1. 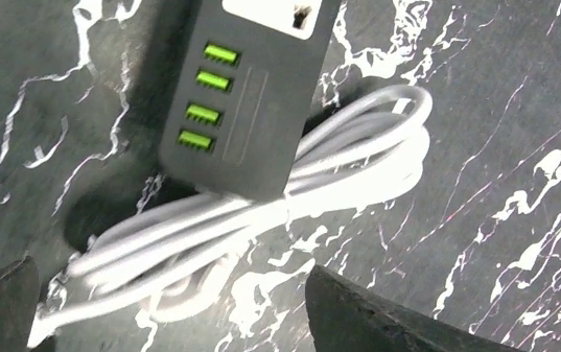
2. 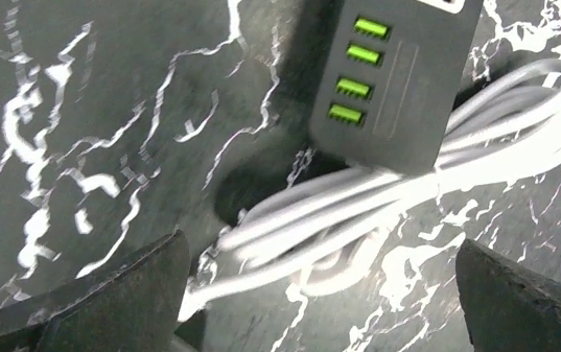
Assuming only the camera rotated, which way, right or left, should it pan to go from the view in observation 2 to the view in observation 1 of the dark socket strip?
Right.
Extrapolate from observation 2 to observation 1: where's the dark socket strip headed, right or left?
Left.
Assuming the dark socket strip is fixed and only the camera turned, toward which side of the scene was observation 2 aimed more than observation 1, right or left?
Left.
